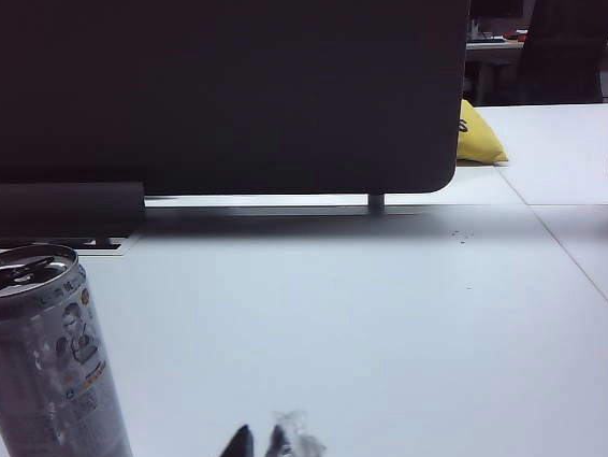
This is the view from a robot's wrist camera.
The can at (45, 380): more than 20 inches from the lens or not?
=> No.
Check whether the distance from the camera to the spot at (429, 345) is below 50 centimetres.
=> Yes.
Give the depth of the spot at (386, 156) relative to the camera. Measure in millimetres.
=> Somewhere near 631 millimetres.
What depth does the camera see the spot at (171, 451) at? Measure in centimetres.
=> Somewhere near 30.9 centimetres.
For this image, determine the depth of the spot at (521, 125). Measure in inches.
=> Maybe 42.9 inches.
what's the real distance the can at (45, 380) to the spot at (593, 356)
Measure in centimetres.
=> Estimated: 37.0 centimetres.
